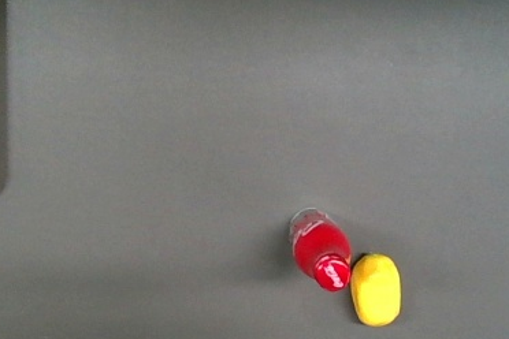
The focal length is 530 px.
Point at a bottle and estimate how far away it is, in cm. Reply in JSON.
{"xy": [320, 245], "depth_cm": 44.2}
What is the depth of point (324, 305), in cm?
60.1
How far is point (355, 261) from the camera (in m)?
0.593
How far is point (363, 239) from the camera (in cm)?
58.9
